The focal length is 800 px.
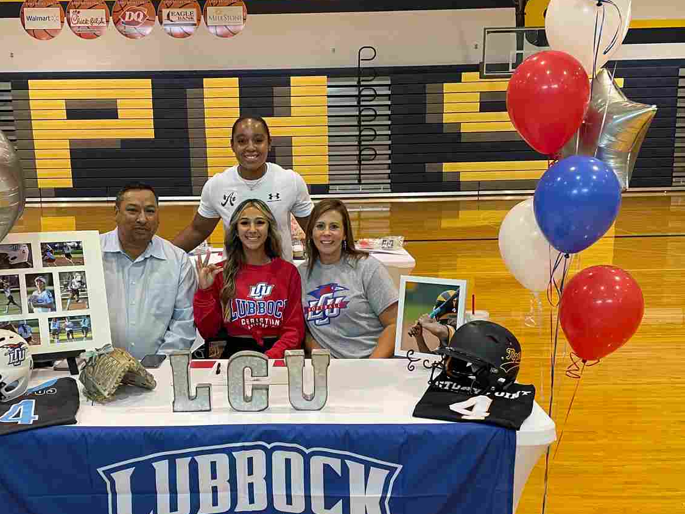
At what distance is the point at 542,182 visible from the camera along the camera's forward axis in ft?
9.92

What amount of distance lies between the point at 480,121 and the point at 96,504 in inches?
541

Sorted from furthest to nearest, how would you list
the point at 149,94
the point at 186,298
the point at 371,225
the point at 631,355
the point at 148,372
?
the point at 149,94
the point at 371,225
the point at 631,355
the point at 186,298
the point at 148,372

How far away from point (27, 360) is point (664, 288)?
6.98 meters

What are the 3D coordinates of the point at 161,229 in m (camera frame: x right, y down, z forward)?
(-2.59, -0.39, 11.32)

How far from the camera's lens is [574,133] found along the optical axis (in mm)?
3099

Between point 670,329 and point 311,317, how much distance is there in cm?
433

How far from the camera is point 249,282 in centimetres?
365

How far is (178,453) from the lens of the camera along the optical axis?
2.54 m

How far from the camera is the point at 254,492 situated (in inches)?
102

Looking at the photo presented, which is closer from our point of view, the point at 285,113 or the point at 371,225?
the point at 371,225

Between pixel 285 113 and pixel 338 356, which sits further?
pixel 285 113

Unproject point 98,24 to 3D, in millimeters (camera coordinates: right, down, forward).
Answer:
(-4361, -4154, 14197)

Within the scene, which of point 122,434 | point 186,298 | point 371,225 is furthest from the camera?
point 371,225

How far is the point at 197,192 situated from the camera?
15.3 m

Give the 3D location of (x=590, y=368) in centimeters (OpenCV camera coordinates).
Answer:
(180, 82, 601)

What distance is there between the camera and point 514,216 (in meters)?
3.29

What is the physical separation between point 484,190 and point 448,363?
13.1 m

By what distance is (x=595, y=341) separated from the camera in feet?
10.3

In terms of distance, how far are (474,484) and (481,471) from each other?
52 mm

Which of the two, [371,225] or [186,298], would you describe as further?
[371,225]

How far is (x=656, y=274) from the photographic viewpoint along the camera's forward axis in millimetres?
8870

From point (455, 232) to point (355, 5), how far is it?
5.62 m
